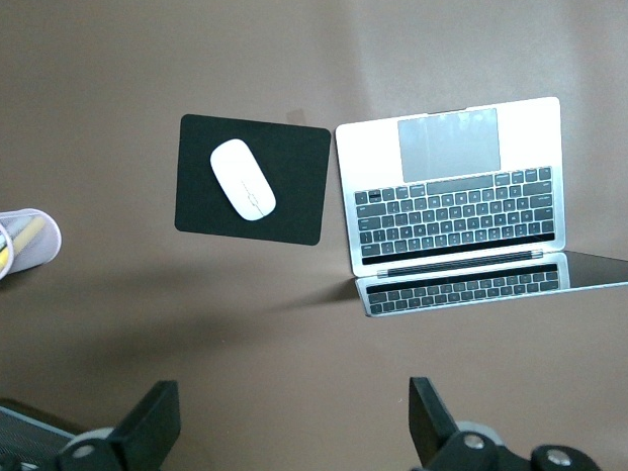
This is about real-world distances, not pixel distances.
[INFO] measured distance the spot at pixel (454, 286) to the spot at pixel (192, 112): 404 millimeters
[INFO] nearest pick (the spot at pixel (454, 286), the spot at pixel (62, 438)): the spot at pixel (454, 286)
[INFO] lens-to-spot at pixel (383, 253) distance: 548 millimeters
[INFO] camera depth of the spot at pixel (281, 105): 530 millimeters
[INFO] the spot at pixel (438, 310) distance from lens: 561 millimeters
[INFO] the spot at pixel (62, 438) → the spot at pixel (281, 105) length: 562 millimeters
